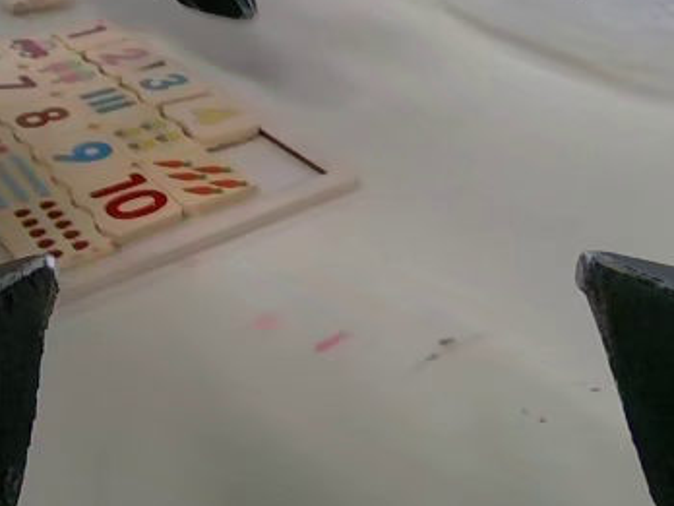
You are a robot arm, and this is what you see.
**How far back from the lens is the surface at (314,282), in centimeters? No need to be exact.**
23 centimetres

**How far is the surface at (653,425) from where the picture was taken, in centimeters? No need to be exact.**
9 centimetres

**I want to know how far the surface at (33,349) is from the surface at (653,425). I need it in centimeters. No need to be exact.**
7 centimetres

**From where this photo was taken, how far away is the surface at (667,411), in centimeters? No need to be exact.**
9 centimetres

